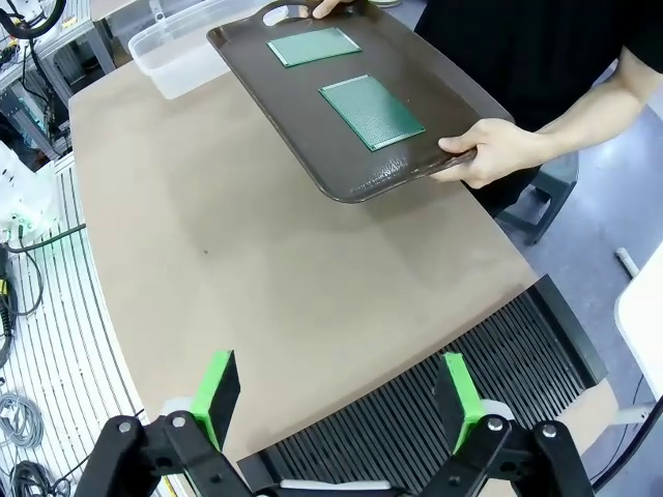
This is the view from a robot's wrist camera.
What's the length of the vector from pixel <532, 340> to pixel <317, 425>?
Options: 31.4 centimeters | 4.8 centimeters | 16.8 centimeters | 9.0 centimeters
31.4 centimeters

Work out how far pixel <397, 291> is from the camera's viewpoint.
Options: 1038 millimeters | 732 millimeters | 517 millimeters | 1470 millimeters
517 millimeters

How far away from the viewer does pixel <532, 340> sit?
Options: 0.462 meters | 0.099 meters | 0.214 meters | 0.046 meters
0.462 meters

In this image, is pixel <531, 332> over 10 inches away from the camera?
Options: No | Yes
Yes

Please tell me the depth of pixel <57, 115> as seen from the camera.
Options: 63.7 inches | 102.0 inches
63.7 inches

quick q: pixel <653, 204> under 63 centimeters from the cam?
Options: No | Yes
No

